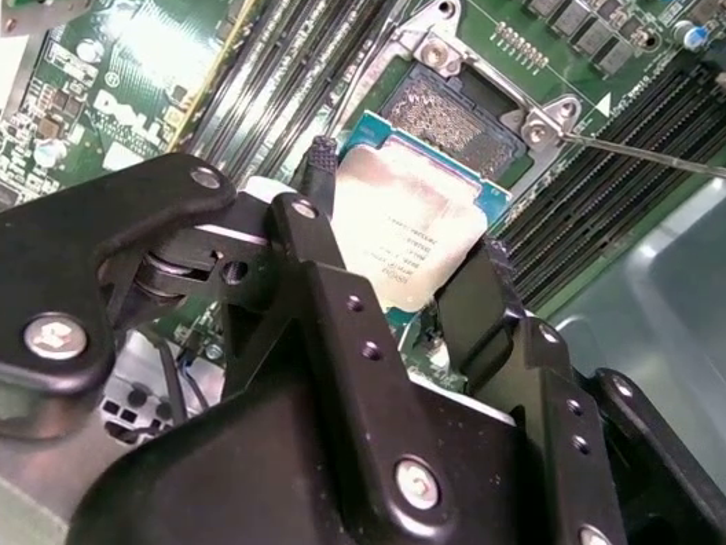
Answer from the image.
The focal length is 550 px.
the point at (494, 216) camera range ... 15.1 centimeters.
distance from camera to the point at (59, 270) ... 6.8 centimeters.
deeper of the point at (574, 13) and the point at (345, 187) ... The point at (574, 13).
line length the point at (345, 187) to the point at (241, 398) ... 8.0 centimeters.
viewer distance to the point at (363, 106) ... 19.4 centimeters.
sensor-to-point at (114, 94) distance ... 19.6 centimeters.
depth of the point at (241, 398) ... 7.0 centimeters.
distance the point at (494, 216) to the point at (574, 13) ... 7.5 centimeters.
